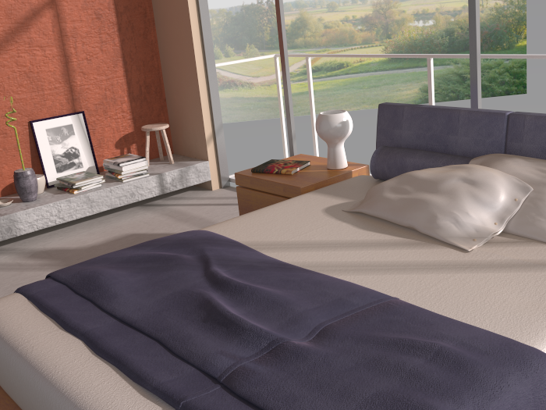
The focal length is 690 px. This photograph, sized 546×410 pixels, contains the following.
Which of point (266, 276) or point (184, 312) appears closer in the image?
point (184, 312)

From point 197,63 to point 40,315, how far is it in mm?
3636

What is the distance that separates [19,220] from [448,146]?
3.18 meters

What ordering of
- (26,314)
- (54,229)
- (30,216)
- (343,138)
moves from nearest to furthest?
1. (26,314)
2. (343,138)
3. (30,216)
4. (54,229)

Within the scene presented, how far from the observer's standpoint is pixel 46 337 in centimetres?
238

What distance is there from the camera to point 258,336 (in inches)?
82.7

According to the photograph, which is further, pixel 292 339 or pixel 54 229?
pixel 54 229

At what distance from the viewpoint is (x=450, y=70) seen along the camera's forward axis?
73.9ft

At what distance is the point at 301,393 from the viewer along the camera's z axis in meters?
1.82

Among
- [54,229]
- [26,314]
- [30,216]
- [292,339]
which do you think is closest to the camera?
[292,339]

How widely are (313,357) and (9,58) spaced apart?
436 cm

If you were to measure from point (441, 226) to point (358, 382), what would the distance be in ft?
3.85

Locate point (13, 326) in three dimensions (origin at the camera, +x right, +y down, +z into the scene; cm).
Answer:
(-92, 43, 249)

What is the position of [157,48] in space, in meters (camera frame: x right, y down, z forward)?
(-1.04, -1.41, 6.21)

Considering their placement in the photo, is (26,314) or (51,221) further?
(51,221)

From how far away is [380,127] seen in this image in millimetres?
3918

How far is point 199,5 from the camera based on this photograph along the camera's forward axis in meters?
5.72

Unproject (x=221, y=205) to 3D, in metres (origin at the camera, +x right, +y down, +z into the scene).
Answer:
(-0.42, 0.01, 5.66)

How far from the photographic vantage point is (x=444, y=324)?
2.13 meters

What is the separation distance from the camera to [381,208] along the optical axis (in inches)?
123

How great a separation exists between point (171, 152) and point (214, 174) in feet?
1.98

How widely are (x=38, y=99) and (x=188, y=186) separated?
4.57 ft

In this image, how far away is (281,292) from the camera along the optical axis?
2436 millimetres
